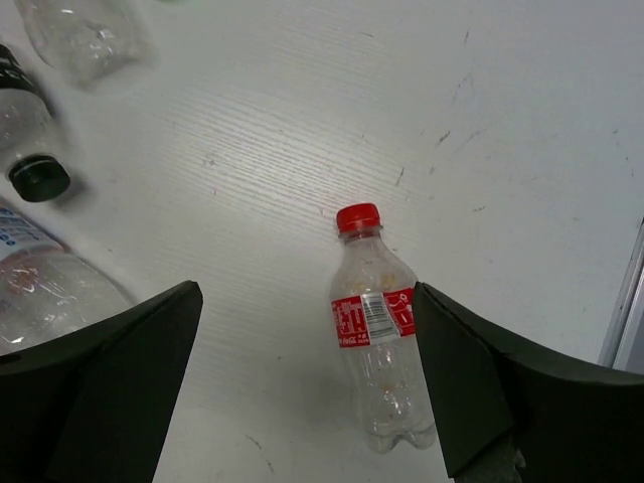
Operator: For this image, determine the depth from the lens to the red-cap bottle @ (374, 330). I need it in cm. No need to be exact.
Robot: Roughly 24 cm
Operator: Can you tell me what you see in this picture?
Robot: I see a clear plastic bottle with a red cap and red label near my dark gripper fingers, with more clear plastic bottles to the left, all on a scuffed white surface.
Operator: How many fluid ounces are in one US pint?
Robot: There are 16 US fluid ounces in one US pint.
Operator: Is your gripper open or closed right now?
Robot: My gripper is open, with a wide gap between its two dark fingers.
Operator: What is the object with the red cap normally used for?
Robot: It is normally used to hold a drink.
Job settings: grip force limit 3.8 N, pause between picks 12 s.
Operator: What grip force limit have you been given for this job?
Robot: 3.8 N
